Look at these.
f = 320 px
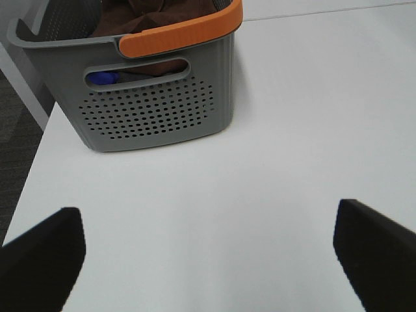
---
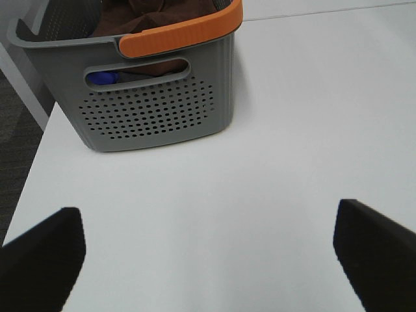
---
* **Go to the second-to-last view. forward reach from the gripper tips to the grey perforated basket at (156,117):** 31 cm
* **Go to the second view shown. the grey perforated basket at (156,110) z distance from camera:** 42 cm
